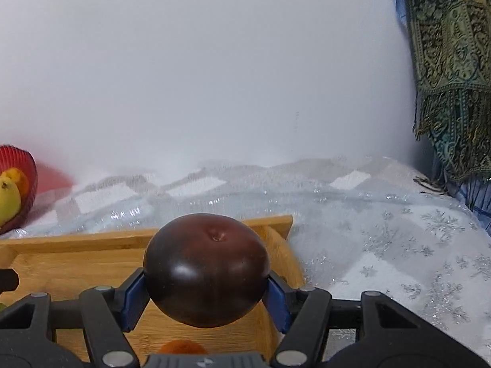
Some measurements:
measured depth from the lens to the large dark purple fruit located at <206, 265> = 114 mm.
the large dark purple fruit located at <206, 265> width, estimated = 54 mm.
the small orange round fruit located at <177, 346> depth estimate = 166 mm.
